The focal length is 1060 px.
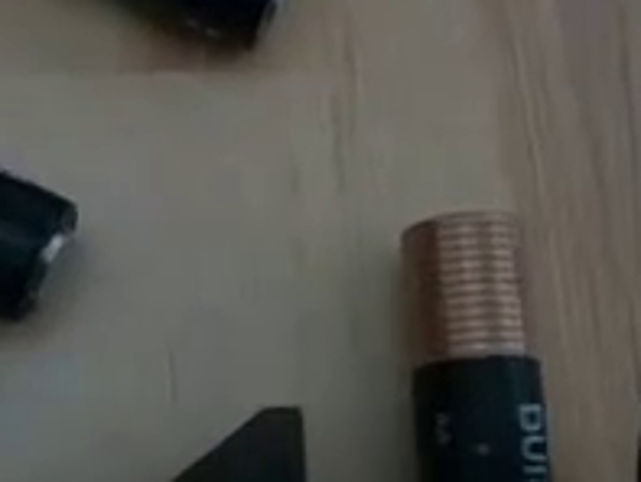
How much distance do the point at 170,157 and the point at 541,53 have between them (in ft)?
0.16

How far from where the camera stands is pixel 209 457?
0.299ft

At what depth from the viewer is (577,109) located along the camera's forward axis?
135mm

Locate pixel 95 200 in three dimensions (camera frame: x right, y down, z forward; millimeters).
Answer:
(-25, -5, 122)

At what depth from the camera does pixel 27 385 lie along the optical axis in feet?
0.38

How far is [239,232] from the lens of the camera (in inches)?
4.85

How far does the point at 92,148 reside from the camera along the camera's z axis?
0.404 feet

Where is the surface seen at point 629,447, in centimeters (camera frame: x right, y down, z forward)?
(3.6, 2.4, 12.3)

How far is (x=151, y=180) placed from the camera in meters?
0.12

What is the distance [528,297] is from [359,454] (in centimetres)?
2.8

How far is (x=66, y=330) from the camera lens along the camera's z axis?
117 mm

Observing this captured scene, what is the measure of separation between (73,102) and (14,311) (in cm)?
2.8

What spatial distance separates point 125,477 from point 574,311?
0.06 meters

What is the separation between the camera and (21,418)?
113 millimetres

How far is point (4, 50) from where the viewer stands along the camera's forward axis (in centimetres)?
12.5

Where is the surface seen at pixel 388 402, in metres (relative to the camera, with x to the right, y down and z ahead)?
(0.008, 0.018, 0.120)

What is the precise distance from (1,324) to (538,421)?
0.192 ft

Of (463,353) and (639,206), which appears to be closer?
(463,353)
